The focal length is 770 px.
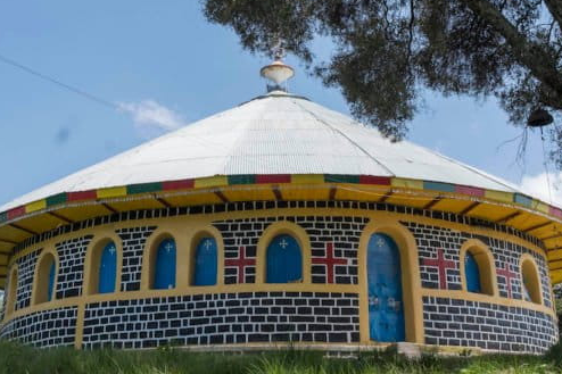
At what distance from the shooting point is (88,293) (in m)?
12.9

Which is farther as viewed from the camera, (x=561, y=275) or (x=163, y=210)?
(x=561, y=275)

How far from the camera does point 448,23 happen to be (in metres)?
12.1

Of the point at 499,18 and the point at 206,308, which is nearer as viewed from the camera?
the point at 499,18

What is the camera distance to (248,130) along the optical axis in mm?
14400

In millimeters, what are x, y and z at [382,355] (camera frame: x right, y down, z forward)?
(1042, 1720, 7916)

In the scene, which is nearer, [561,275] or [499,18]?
[499,18]

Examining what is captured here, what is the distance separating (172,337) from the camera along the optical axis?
467 inches

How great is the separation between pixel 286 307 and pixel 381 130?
3.02 meters

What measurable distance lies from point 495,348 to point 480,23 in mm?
5292

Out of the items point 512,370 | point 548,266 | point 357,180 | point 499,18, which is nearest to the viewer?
point 512,370

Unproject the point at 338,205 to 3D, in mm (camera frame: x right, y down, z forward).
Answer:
(916, 289, 12320)

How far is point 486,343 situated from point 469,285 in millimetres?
1047

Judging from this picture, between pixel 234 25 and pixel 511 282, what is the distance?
257 inches

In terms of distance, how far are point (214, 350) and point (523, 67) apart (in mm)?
6018

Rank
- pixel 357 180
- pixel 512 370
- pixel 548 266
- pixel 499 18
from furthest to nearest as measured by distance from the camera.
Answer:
1. pixel 548 266
2. pixel 357 180
3. pixel 499 18
4. pixel 512 370

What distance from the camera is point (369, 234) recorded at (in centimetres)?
1232

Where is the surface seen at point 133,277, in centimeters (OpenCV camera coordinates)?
(-236, 146, 1254)

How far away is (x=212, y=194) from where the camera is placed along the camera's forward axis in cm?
1218

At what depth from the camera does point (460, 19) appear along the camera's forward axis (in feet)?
39.1

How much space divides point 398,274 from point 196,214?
3417 millimetres

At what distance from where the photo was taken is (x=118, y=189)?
477 inches

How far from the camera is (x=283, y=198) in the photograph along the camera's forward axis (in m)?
12.2
